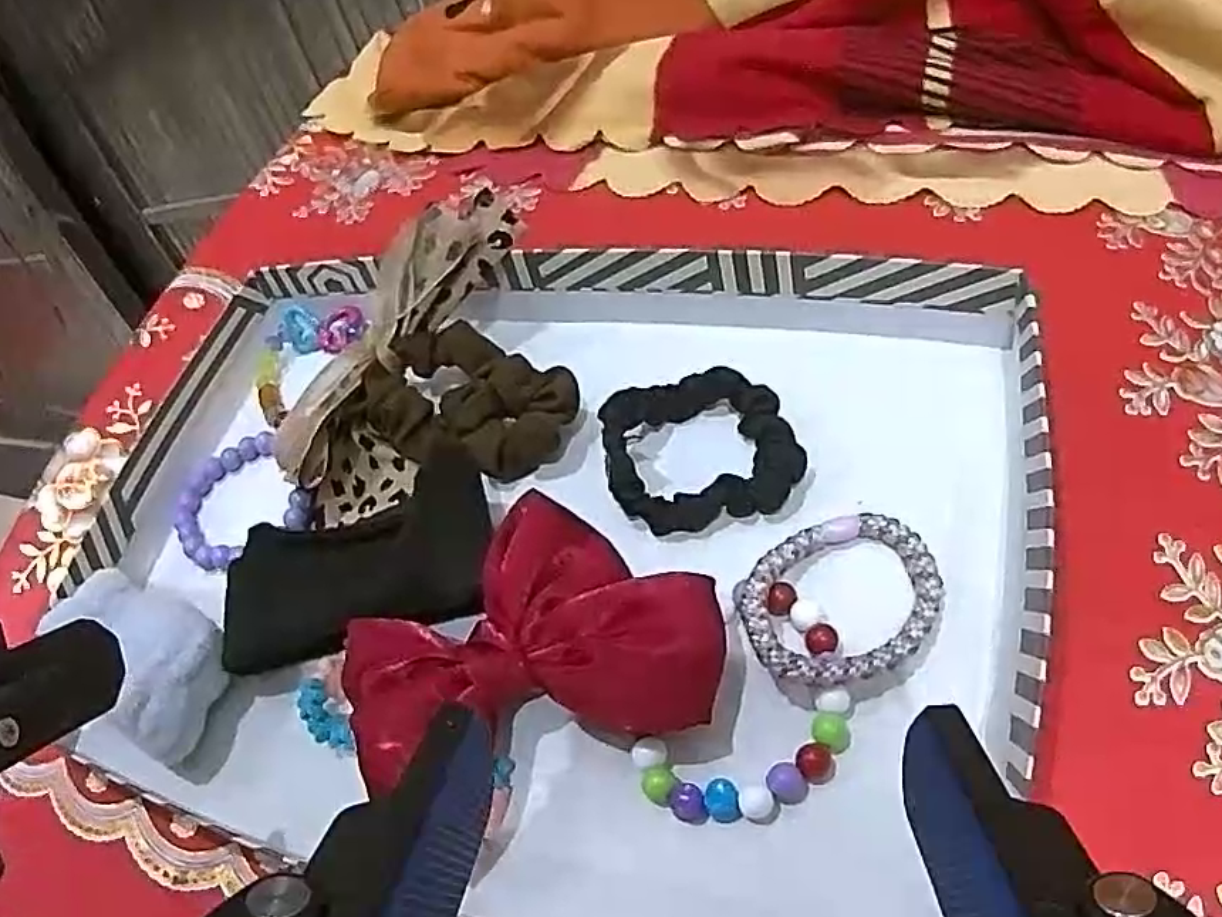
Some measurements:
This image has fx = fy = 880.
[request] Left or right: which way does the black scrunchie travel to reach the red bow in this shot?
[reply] Left
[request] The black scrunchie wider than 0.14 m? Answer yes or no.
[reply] No
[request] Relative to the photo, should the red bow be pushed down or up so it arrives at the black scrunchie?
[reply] Up
